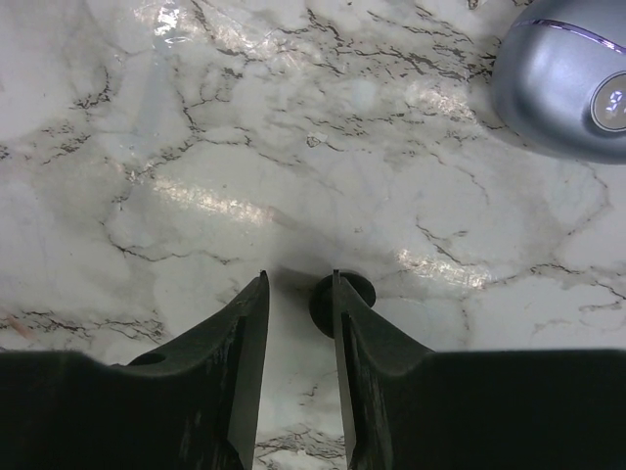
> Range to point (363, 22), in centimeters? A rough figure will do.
Approximately 13 centimeters.
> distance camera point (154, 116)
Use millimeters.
143 millimeters from the camera.
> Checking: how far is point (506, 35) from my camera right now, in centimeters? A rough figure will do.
Estimated at 12 centimeters.
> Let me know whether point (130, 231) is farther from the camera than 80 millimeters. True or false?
true
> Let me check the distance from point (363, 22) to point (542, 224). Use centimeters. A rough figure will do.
Approximately 10 centimeters.
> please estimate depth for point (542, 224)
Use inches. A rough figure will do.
Its depth is about 6 inches.
